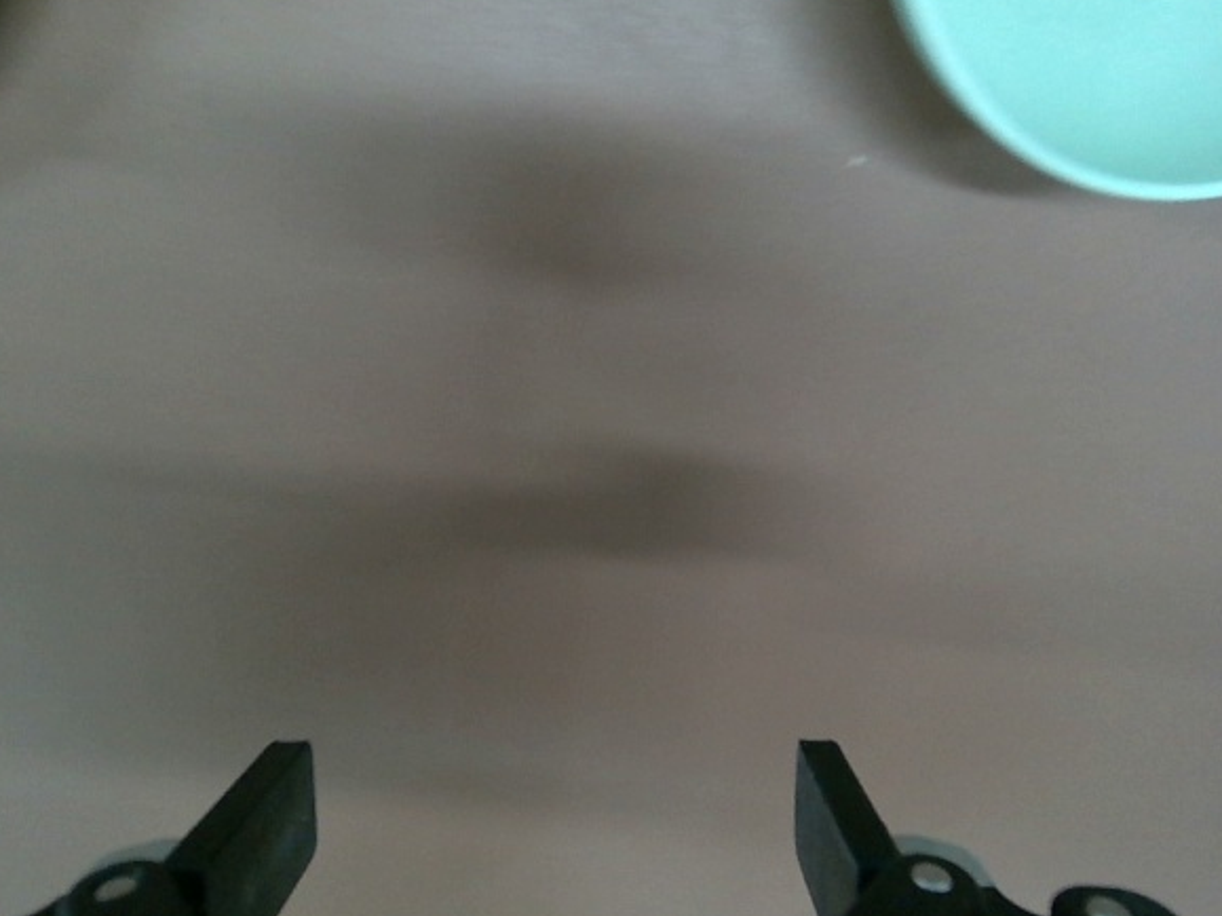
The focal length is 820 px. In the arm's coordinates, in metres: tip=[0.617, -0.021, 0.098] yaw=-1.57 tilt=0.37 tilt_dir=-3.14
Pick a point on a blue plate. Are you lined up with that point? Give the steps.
Blue plate: at (1111, 55)
Going straight down, the gripper lands at: (573, 506)
Gap right in the image ≈ 0.133 m
Gap up in the image ≈ 0.126 m
Image right, in the arm's axes = (cos(yaw), sin(yaw)) = (cos(-1.57), sin(-1.57)) = (0.001, -1.000)
Image up, in the arm's axes = (-sin(yaw), cos(yaw)) = (1.000, 0.001)
Move = gap right · image right + gap up · image up = 0.133 · (0.001, -1.000) + 0.126 · (1.000, 0.001) = (0.126, -0.133) m
New position = tip + move = (0.617, -0.021) + (0.126, -0.133) = (0.743, -0.154) m
Distance to move = √(0.126² + (-0.133)²) = 0.183 m
Lined up (within 0.02 m)? 0.183 ≥ 0.02, so no
